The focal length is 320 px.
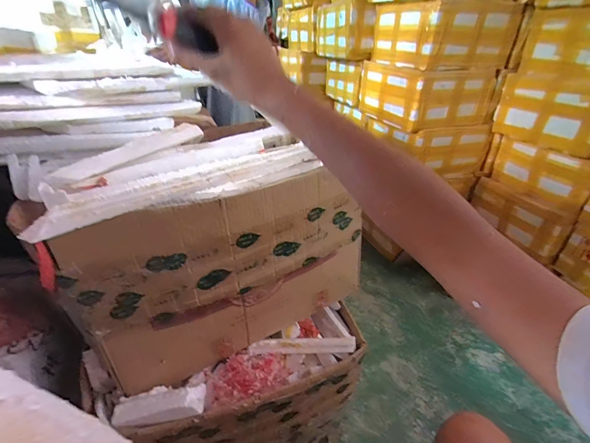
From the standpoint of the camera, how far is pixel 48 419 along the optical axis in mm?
341

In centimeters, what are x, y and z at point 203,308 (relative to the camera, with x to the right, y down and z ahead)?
(-16.8, 16.0, 59.4)

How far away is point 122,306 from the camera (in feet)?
1.775

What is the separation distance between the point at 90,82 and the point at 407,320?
1379 mm

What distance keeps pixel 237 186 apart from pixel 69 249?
290 millimetres

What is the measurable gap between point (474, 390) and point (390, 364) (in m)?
0.280

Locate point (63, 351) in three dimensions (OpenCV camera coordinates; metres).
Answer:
(-0.508, 0.286, 0.709)

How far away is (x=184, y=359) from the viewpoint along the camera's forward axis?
0.628m

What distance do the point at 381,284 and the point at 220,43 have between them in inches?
52.10

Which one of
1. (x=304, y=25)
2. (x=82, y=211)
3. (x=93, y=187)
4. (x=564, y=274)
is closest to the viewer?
(x=82, y=211)

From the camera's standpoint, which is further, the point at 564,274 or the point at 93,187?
the point at 564,274

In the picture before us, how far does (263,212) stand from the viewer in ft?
1.839

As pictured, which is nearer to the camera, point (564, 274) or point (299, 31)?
point (564, 274)

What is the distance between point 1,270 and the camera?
727 millimetres

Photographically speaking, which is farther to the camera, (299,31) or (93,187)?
(299,31)

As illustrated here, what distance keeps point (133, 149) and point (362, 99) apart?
129.0 centimetres

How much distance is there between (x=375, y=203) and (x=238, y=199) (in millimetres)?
244

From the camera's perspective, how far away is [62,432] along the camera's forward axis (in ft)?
1.123

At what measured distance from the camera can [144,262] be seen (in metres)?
0.518

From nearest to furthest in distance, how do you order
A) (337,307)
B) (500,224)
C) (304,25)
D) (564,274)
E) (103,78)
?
(103,78), (337,307), (564,274), (500,224), (304,25)

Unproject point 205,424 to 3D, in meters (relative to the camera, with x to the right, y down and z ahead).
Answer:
(-0.166, 0.377, 0.599)

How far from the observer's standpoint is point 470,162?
5.171 feet

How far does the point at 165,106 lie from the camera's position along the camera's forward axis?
2.586 feet
